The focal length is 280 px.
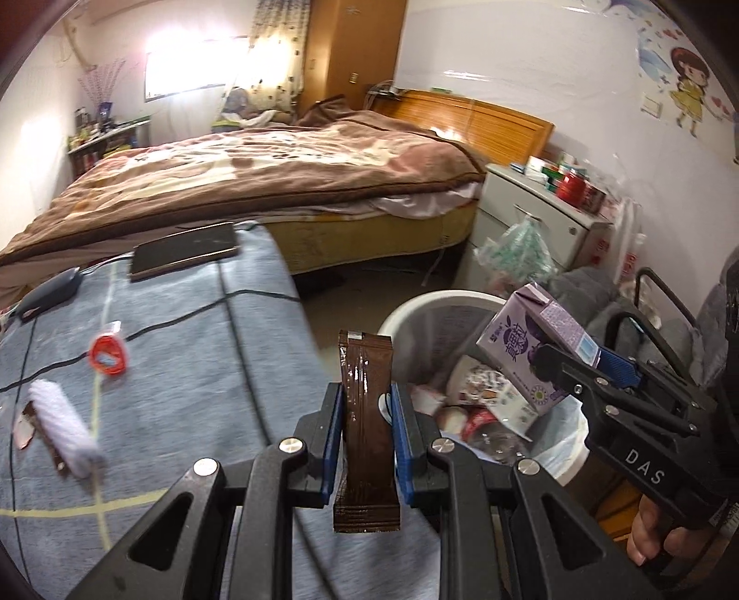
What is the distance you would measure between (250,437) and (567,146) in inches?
55.62

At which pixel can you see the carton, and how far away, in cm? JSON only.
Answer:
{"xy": [531, 341], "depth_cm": 14.9}

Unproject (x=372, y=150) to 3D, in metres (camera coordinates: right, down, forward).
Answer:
(0.028, -0.747, 1.110)

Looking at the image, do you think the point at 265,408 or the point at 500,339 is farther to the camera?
the point at 265,408

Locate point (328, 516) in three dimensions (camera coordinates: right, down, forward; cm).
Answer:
(-2.3, 12.0, 14.2)

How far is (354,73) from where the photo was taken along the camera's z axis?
1.503 m

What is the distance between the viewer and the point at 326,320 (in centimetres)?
98.1

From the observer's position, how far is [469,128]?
1.158m

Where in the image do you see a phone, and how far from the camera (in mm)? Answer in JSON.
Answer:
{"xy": [184, 251], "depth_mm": 308}

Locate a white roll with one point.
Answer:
(62, 427)

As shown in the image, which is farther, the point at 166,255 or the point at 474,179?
the point at 474,179

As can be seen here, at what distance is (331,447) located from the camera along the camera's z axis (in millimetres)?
78

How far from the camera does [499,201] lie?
77.8 centimetres

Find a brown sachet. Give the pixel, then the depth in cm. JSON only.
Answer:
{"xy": [367, 429], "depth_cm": 10.3}

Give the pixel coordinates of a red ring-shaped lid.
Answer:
(108, 357)

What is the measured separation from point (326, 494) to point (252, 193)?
2.334 feet

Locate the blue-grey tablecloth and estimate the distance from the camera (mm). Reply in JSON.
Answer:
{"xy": [184, 369], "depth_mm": 200}

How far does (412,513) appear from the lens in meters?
0.156

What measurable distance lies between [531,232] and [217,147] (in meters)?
1.394

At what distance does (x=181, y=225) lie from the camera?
0.535 m

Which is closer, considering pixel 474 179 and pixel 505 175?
pixel 505 175

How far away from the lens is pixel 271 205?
64.0cm

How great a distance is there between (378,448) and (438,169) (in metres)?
0.983
